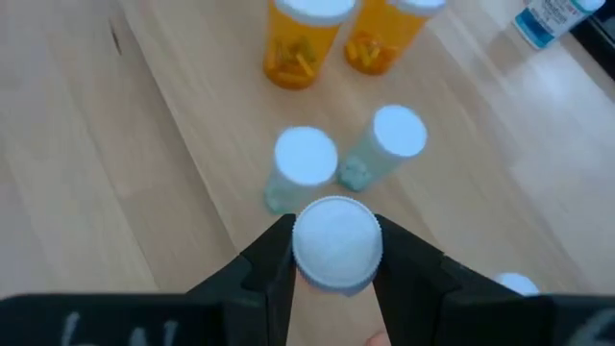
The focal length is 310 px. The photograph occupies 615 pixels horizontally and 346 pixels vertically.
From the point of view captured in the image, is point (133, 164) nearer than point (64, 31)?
Yes

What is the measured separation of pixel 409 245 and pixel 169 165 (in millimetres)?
188

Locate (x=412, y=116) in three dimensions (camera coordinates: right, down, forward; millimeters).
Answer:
(50, -26, 145)

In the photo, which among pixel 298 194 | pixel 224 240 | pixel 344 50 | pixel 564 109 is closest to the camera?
pixel 298 194

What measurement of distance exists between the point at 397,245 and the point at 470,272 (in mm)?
21

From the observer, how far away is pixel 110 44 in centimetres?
24.2

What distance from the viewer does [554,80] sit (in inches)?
13.64

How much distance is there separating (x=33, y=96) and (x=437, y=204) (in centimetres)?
28.7

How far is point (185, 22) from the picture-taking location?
0.684 feet

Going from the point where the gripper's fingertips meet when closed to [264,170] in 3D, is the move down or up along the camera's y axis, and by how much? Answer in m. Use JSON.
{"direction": "up", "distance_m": 0.020}

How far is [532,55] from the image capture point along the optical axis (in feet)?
1.160

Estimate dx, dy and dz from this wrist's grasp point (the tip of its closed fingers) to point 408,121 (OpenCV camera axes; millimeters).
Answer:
(37, -42, 34)

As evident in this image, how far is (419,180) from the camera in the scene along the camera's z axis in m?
0.207

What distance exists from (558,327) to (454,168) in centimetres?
19.5

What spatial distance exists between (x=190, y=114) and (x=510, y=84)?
326 millimetres

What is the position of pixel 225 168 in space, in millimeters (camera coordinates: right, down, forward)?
(-46, -2, 180)

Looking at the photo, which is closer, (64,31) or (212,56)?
(212,56)

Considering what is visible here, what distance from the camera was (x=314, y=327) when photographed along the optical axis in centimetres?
16.1

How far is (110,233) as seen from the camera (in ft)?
0.643

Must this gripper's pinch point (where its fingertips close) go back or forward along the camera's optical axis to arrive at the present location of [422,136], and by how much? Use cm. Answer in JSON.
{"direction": "forward", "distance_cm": 3.3}

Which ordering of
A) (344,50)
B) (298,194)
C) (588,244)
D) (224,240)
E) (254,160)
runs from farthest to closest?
(588,244), (344,50), (224,240), (254,160), (298,194)

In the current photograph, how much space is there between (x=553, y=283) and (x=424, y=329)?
7.61 inches

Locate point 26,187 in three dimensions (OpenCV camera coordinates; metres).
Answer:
(-0.177, 0.010, 0.195)

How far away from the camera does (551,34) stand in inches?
13.34

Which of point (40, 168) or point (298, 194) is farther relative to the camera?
point (40, 168)

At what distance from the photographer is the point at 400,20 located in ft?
0.590

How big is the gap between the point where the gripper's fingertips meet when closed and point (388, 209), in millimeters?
95
